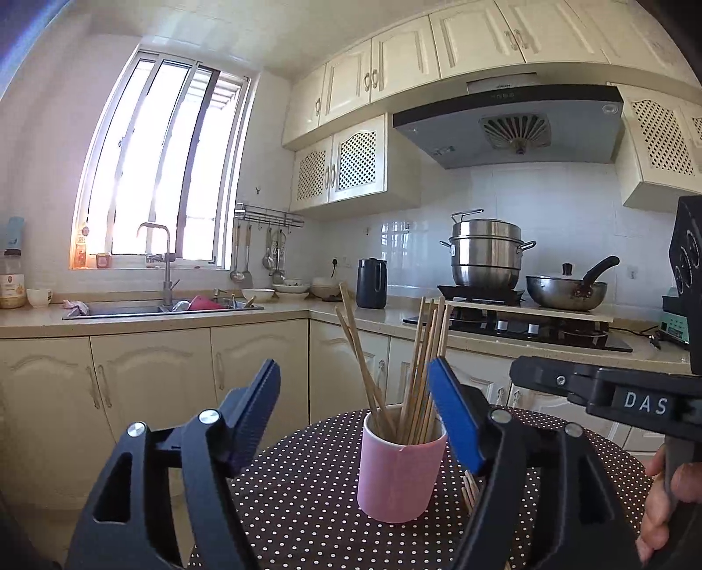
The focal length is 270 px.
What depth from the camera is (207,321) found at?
30.87 inches

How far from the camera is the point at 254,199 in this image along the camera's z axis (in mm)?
1462

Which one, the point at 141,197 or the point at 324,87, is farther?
the point at 324,87

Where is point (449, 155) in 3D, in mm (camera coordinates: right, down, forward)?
(450, -644, 1088)

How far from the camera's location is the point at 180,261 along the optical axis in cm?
124.5

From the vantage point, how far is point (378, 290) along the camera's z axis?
4.010ft

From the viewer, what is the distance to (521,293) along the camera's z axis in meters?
0.85

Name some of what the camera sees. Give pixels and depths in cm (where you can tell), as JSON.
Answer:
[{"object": "steel pot", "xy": [487, 254], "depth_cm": 81.5}, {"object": "dotted round table", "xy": [306, 504], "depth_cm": 21.9}, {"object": "pink cup", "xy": [398, 472], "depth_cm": 19.0}, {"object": "sink", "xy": [162, 307]}, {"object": "wok", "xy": [566, 289], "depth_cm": 60.6}]

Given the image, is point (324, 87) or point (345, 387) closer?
point (345, 387)

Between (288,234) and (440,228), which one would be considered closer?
(440,228)

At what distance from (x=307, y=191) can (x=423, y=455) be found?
5.155 ft

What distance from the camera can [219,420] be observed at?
70mm

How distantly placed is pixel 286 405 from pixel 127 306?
2.848 feet

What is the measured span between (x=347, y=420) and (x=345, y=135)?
141.1 cm

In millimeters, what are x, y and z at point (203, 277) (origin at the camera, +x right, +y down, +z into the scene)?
(-793, -82, 1277)

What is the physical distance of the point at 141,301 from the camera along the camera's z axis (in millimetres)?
984

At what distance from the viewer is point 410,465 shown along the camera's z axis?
0.19 meters

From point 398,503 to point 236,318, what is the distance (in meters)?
0.81
